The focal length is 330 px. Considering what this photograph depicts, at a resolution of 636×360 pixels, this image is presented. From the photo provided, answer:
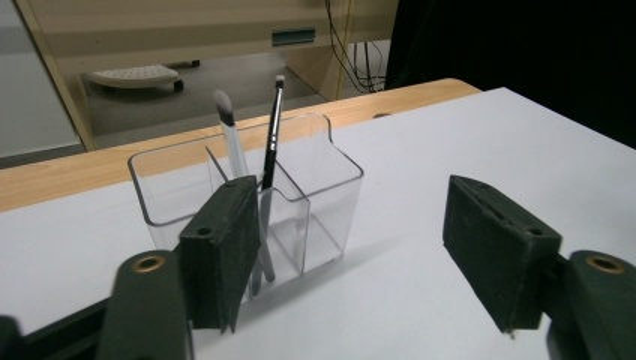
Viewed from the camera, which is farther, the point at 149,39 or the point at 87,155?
the point at 149,39

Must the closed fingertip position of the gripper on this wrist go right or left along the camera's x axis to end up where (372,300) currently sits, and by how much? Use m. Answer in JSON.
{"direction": "right", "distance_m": 0.030}

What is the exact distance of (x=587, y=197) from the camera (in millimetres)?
355

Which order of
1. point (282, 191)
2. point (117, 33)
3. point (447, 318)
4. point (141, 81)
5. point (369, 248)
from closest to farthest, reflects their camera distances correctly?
point (282, 191) < point (447, 318) < point (369, 248) < point (117, 33) < point (141, 81)

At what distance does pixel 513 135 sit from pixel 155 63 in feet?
4.032

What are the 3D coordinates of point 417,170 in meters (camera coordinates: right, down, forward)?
(0.111, -0.011, 0.364)

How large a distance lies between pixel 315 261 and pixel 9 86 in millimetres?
1264

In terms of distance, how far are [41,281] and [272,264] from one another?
164 millimetres

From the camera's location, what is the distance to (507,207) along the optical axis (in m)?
0.079

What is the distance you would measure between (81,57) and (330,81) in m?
1.090

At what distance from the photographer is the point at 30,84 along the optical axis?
102.5 centimetres

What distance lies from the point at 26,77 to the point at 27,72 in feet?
0.050

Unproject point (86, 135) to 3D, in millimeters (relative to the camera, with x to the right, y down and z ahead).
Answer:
(-870, -166, 1210)

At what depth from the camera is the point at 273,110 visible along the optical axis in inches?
8.40

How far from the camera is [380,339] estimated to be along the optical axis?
0.709 feet

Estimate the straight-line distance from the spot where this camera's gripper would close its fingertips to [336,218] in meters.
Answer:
0.112

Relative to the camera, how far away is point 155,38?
3.812ft

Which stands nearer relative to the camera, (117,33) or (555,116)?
(555,116)

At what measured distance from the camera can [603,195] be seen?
359mm

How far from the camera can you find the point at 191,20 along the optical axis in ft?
3.901

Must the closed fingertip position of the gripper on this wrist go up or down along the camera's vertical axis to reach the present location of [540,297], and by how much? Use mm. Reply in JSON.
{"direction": "down", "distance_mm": 18}

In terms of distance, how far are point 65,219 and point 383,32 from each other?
5.635 feet

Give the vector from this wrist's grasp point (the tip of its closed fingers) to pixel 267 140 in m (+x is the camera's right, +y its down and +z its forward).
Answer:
(-0.043, -0.034, 0.101)

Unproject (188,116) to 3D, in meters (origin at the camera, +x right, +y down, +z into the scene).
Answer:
(-0.618, -0.302, 1.541)

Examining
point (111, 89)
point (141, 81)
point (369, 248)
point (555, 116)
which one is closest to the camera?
point (369, 248)

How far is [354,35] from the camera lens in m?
1.604

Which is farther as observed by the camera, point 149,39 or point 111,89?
point 111,89
